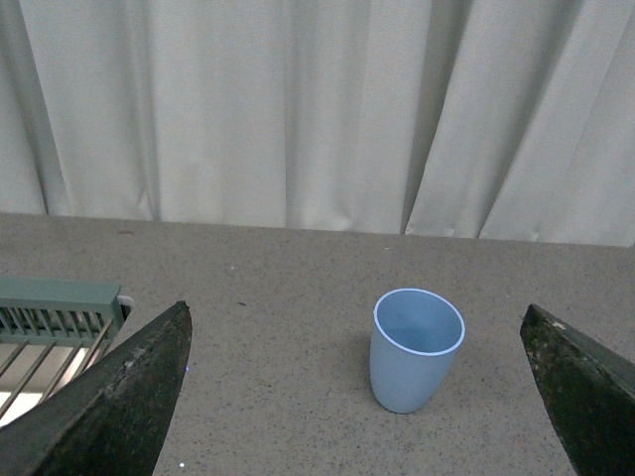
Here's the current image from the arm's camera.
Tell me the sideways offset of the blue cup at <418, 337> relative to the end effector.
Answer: Roughly 9 centimetres right.
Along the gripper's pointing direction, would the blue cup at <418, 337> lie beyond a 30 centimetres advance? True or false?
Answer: false
